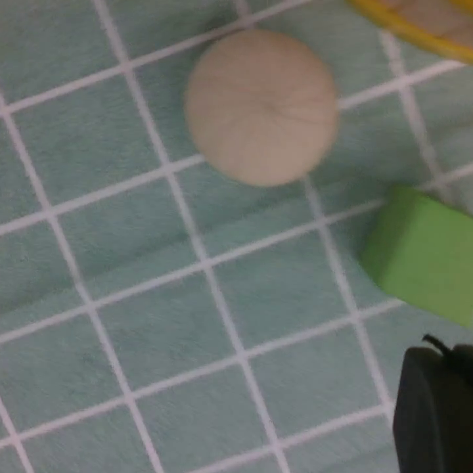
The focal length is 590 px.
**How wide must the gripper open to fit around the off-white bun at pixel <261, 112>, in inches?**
2.0 inches

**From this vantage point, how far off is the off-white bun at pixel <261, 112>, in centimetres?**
20.4 centimetres

